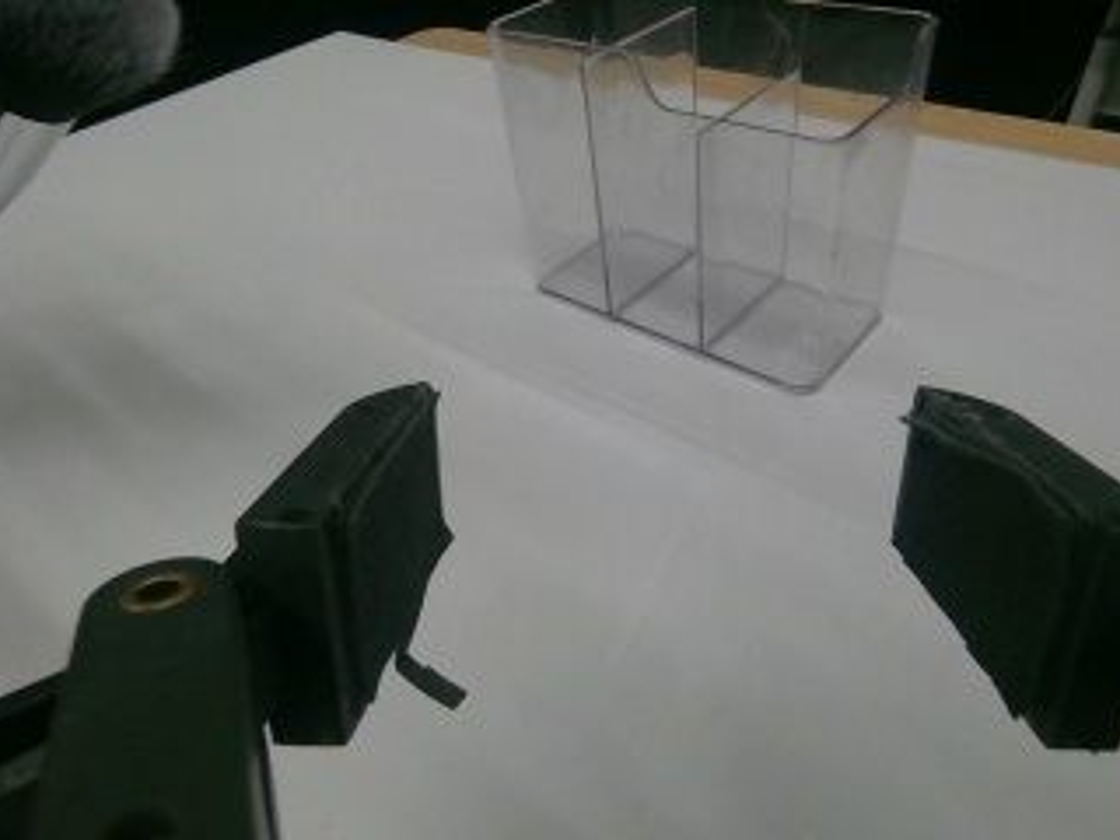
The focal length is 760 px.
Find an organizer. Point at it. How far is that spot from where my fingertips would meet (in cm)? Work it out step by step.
Where the fingertips would meet: pixel (671, 463), depth ≈ 11.2 cm
Organizer: pixel (757, 271), depth ≈ 23.1 cm
Forward = object depth − fingertip depth = 23.1 − 11.2 = 11.9 cm
Right of the fingertips ≈ 3.6 cm
Down from the fingertips ≈ -5.2 cm
Distance = √(forward² + right² + down²) = √(11.9² + 3.6² + (-5.2)²) = 13.5 cm
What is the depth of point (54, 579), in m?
0.223
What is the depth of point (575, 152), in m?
0.252
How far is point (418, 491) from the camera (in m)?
0.089
